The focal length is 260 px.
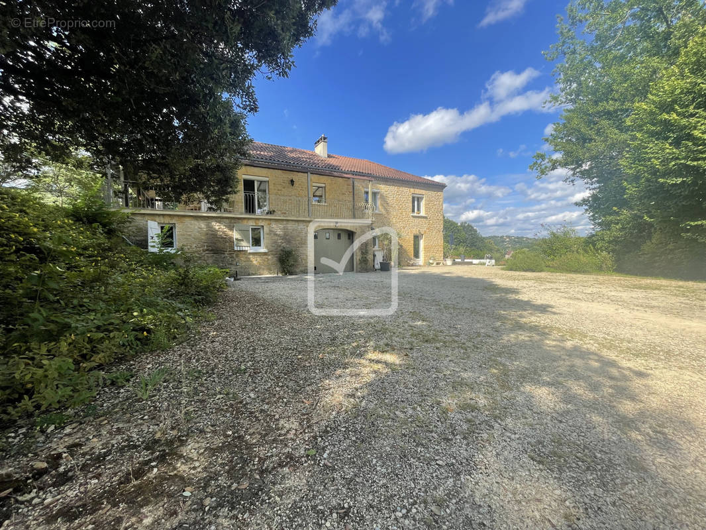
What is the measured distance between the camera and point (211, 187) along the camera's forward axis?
18.0 feet

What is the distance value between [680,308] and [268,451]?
764 centimetres

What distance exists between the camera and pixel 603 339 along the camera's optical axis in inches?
132

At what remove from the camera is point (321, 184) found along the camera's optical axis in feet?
45.5

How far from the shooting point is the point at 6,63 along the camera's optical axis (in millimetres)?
2877

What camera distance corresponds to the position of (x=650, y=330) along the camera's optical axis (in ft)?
12.0

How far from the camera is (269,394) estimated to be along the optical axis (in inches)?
80.5

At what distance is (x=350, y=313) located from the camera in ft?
14.9

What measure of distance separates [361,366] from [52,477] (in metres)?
2.02

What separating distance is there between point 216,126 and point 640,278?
559 inches

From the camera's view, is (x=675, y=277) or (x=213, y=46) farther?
(x=675, y=277)

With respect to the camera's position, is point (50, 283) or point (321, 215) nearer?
point (50, 283)

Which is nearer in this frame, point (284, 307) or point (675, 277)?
point (284, 307)

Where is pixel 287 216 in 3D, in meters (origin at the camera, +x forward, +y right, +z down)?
(12.20, -3.14, -2.32)

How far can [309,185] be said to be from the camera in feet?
42.5

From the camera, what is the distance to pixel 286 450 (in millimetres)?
1492

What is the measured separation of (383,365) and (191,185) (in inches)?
201

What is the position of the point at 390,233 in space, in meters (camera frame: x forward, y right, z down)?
(15.88, 2.32, -1.95)

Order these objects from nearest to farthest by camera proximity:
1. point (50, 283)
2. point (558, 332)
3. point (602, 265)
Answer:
point (50, 283) < point (558, 332) < point (602, 265)

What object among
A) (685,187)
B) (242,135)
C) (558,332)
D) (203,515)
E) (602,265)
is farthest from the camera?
(602,265)

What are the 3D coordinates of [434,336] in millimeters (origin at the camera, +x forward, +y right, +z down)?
(3430, 1086, 953)

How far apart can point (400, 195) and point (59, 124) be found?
49.8 feet

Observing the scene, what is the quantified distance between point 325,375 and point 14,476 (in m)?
1.79
